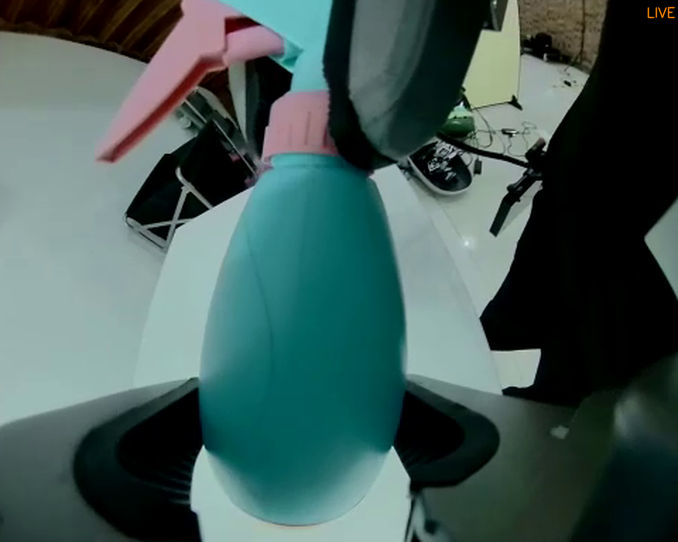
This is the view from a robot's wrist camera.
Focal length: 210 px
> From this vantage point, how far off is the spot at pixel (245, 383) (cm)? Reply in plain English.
The distance between the lens and the spot at pixel (245, 383) is 7 centimetres.
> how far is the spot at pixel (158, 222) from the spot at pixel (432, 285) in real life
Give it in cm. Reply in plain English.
Measured in 3D, the distance from the spot at pixel (432, 285) to the spot at pixel (158, 222) is 134 centimetres.
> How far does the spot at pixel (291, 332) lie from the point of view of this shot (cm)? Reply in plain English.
In camera coordinates, the spot at pixel (291, 332) has a depth of 7 centimetres.
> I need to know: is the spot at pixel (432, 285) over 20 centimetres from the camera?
yes
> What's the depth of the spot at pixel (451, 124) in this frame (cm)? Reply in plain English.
The z-distance from the camera to the spot at pixel (451, 124) is 137 centimetres.
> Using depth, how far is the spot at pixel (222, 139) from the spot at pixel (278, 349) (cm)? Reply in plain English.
The direct distance between the spot at pixel (222, 139) and the spot at pixel (278, 349) works out to 189 centimetres.
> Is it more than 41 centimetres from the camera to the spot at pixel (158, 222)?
yes
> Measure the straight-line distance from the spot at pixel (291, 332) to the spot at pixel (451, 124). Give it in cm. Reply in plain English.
Between the spot at pixel (291, 332) and the spot at pixel (451, 124), the distance is 192 centimetres.
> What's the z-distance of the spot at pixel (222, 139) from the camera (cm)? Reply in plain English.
The distance between the lens and the spot at pixel (222, 139) is 135 centimetres.
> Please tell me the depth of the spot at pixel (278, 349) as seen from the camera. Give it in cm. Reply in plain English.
The distance between the camera and the spot at pixel (278, 349) comes out to 7 centimetres.
